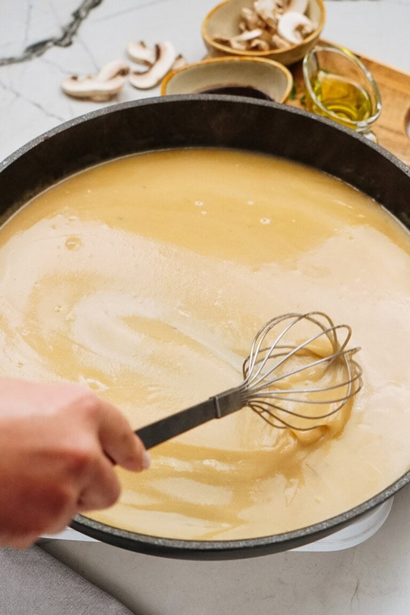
**Question:** Need depth of the wire whisk near (281,378) from the camera. [inches] Number only.
**Answer:** 22.1

**Question:** Need depth of the mushroom slice on counter near (98,83) from the camera. [inches] Number only.
**Answer:** 30.4

**Question:** Need depth of the small bowl with dark liquid near (231,79) from the camera. [inches] Number only.
**Answer:** 29.3

**Question:** Need depth of the glass bowl of olive oil near (341,88) from the camera. [inches] Number only.
**Answer:** 29.7

**Question:** Work out how long the small bowl with dark liquid near (231,79) is. [inches] Number only.
**Answer:** 3.9

**Question:** What's the end-to-end length of the mushroom slice on counter near (98,83) (inches)? Number only.
**Answer:** 2.2

